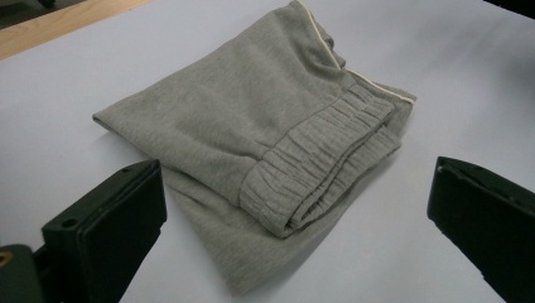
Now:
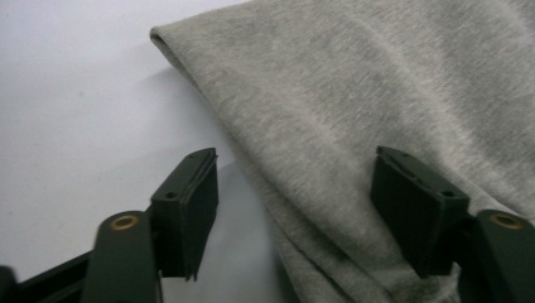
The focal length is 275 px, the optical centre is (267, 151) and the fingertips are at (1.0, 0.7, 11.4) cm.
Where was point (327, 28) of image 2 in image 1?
[184, 92]
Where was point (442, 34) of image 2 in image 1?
[241, 81]
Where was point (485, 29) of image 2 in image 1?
[255, 75]
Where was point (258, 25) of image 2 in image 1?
[147, 100]
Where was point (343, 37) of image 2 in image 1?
[192, 94]
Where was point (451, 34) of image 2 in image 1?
[244, 80]
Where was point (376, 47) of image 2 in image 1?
[207, 95]
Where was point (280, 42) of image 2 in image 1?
[162, 104]
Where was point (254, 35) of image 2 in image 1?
[146, 105]
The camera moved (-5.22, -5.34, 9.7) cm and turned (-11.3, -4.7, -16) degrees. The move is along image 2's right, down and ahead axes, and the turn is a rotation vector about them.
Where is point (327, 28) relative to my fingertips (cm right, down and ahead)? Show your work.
Match in image 1: (184, 92)
Lens distortion: small
With the camera's turn undone = (184, 92) rotated by (11.3, 4.7, 16) degrees = (231, 15)
Parallax in x = 231 - 327 = -96 px
Pixels from centre = 231 - 267 = -36 px
Depth = (focal length * move right - pixels from centre * move ahead) / parallax = (275 * (-5.22) - (-36) * 9.7) / (-96) = (-1435.5 - (-349.2)) / (-96) = -1086.3 / (-96) = 11.3 cm
Right of the camera = (x - centre x) * depth / focal length = (327 - 267) * 11.3 / 275 = 2.5 cm
Down from the camera = (y - centre y) * depth / focal length = (28 - 151) * 11.3 / 275 = -5.1 cm
From the fingertips = (right, down, depth) - fingertips = (2.5, -5.1, 11.3) - (1.0, 0.7, 11.4) = (1.5, -5.8, -0.1) cm
Between the fingers? no
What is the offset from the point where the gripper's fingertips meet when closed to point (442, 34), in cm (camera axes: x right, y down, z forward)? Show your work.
Match in image 1: (241, 81)
Lens distortion: small
With the camera's turn undone = (241, 81) rotated by (11.3, 4.7, 16) degrees = (292, 18)
Parallax in x = 292 - 442 = -150 px
Pixels from centre = 292 - 267 = 25 px
Depth = (focal length * move right - pixels from centre * move ahead) / parallax = (275 * (-5.22) - 25 * 9.7) / (-150) = (-1435.5 - 242.5) / (-150) = -1678 / (-150) = 11.2 cm
Right of the camera = (x - centre x) * depth / focal length = (442 - 267) * 11.2 / 275 = 7.1 cm
Down from the camera = (y - centre y) * depth / focal length = (34 - 151) * 11.2 / 275 = -4.8 cm
From the fingertips = (right, down, depth) - fingertips = (7.1, -4.8, 11.2) - (1.0, 0.7, 11.4) = (6.1, -5.5, -0.2) cm
Between the fingers? no
